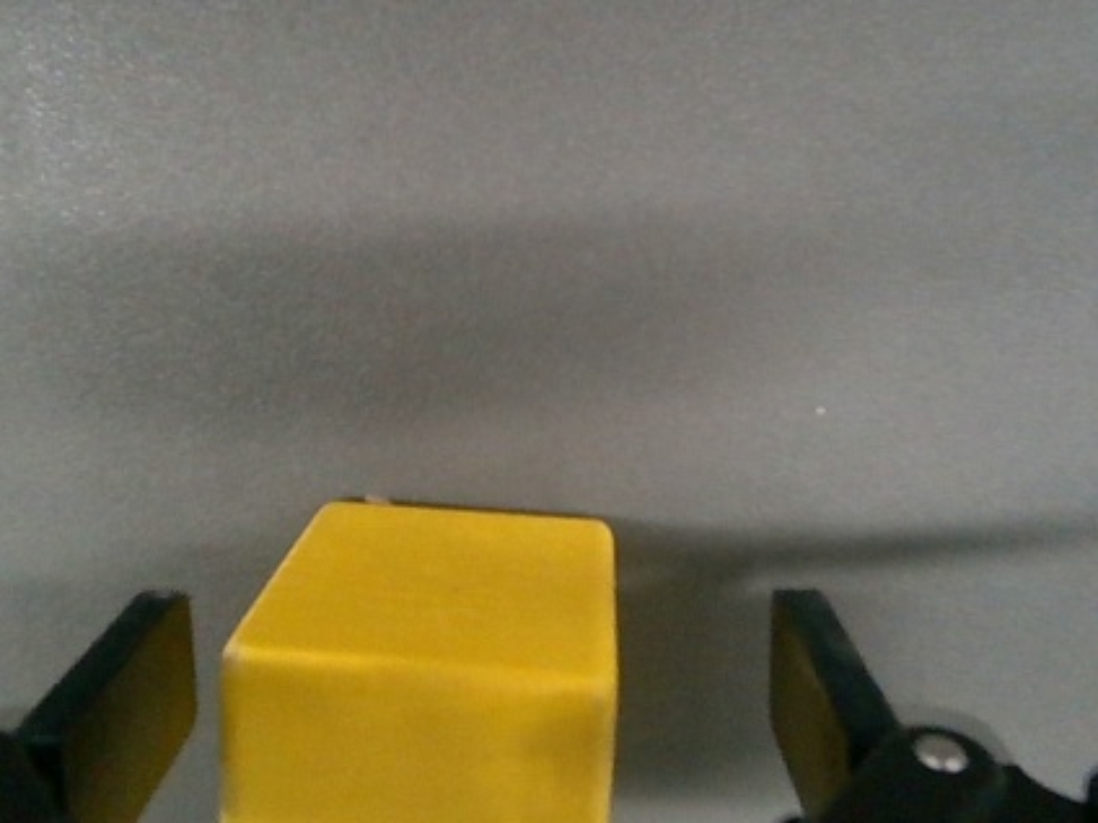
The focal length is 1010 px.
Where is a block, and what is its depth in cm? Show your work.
Pixel: (420, 697)
Edges: (221, 696), (617, 696)
Size in the image = 617 − 221 = 396 px
Real size ≈ 4.8 cm
Depth = focal length × real size / size in the image = 1010 × 4.8 / 396 = 12.2 cm
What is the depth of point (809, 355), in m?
0.163
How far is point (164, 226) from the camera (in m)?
0.165
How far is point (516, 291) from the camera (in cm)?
16.3
